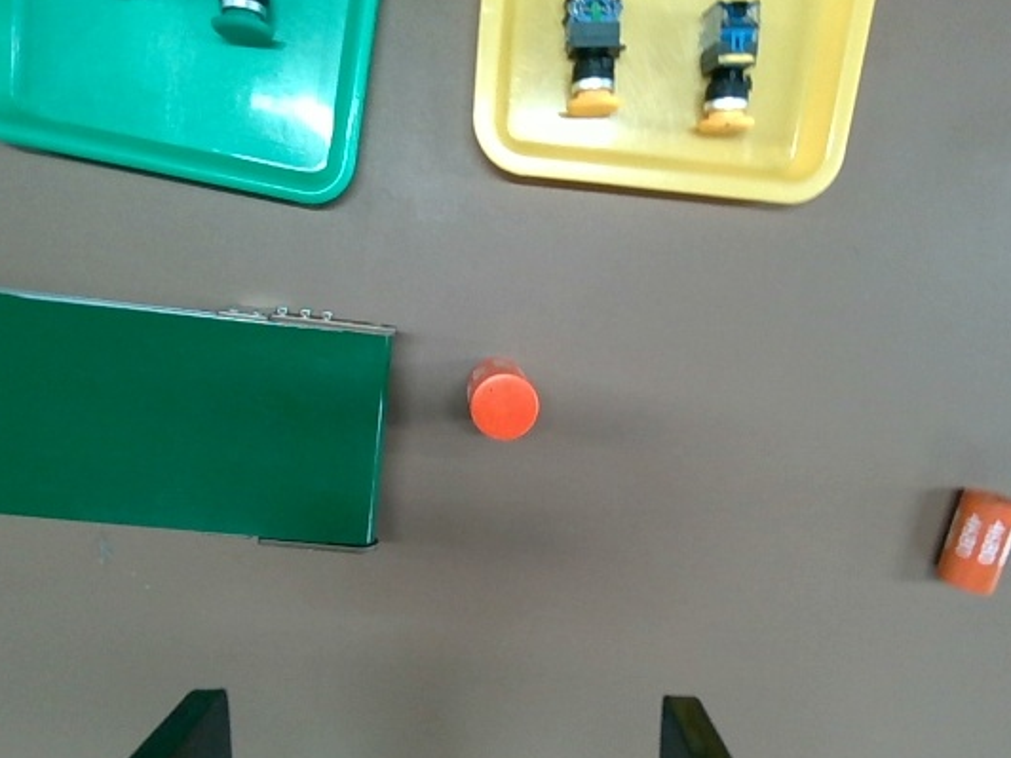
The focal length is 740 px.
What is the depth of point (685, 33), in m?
0.517
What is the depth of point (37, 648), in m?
0.592
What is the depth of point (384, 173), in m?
0.524
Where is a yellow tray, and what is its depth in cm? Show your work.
Pixel: (785, 162)
Opposite edges: (476, 94), (854, 94)
Size in the image = 854 − 476 = 378 px
Actual size ≈ 26.5 cm
Depth = focal length × actual size / size in the image = 740 × 26.5 / 378 = 51.9 cm
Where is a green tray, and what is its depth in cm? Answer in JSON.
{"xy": [101, 73], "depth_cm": 49.3}
